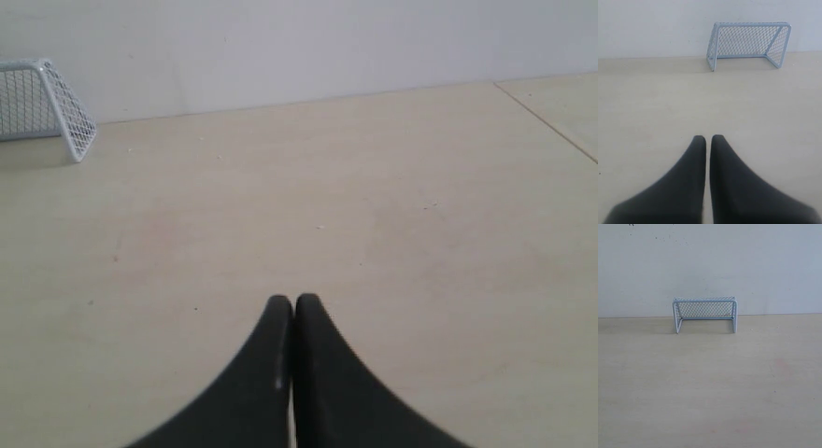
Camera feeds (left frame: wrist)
Operator: Where along the depth axis is the spot at pixel [117, 408], counting from the camera? Measure in m. Number only.
Robot: 0.295
Operator: How far back from the lens is the tabletop at [546, 118]? Measure in m. Number only.
Robot: 0.592
Operator: From the camera's viewpoint, is the spot at pixel [531, 286] closer in than the spot at pixel [193, 102]? Answer yes or no.
Robot: Yes
Operator: I need the actual distance from the spot at pixel [134, 430] to the tabletop at [546, 118], not the on-screen one. Measure in m. Number only.
Robot: 0.575
Operator: Please estimate how far the spot at pixel [117, 408] lies from the spot at pixel [44, 47]. Measure in m. Number only.
Robot: 0.501
Operator: I'm trying to tell which is farther from the camera, the spot at pixel [134, 430] or the spot at pixel [44, 47].
Robot: spot at pixel [44, 47]
Operator: How do the spot at pixel [436, 31] and the spot at pixel [162, 323] compare, which is closer to the camera?
Robot: spot at pixel [162, 323]
